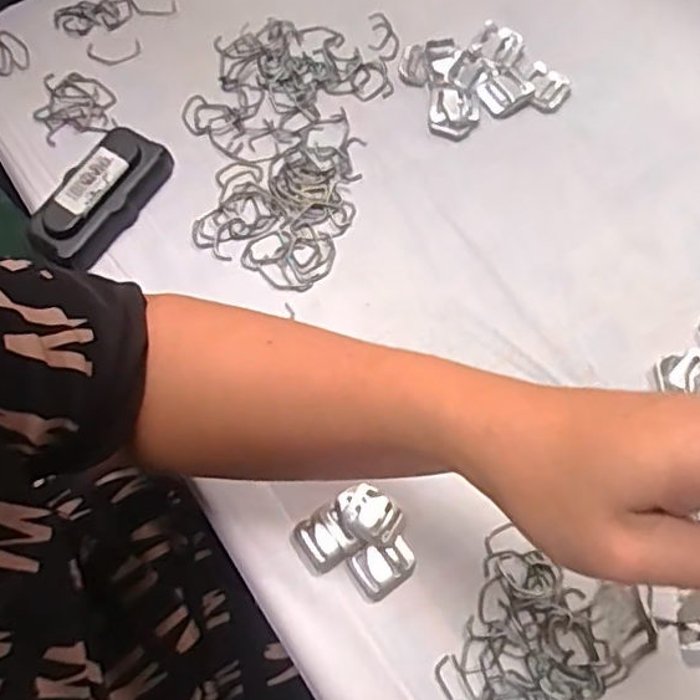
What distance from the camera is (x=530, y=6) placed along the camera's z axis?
54.7 cm

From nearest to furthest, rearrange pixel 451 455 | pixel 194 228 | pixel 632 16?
1. pixel 451 455
2. pixel 194 228
3. pixel 632 16

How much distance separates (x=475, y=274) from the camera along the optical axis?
478 mm

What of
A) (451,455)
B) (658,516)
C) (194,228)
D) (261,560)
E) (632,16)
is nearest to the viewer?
(658,516)

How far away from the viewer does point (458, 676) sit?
40.2 centimetres

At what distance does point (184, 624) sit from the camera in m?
0.464

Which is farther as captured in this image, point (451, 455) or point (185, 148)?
point (185, 148)

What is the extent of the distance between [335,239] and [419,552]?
0.211 m

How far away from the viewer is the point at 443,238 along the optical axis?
0.486 m

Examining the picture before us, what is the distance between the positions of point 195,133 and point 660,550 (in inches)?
16.78

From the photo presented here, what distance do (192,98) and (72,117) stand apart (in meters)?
0.088

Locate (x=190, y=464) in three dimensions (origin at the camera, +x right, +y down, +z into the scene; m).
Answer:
(-0.073, 0.052, 0.333)

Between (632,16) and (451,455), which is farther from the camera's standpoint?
(632,16)

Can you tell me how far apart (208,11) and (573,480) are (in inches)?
19.01

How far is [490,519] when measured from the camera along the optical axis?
0.426 m

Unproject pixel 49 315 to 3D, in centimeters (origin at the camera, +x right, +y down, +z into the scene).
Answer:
(-11.5, -1.3, 27.6)

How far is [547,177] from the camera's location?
502 mm

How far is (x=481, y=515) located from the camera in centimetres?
42.7

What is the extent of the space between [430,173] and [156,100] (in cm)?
20.9

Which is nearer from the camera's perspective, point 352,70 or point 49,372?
point 49,372

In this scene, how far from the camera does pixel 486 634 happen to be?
1.335 ft

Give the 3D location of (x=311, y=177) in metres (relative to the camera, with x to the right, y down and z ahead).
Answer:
(-0.027, -0.121, 0.505)

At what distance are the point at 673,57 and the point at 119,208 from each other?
16.36 inches
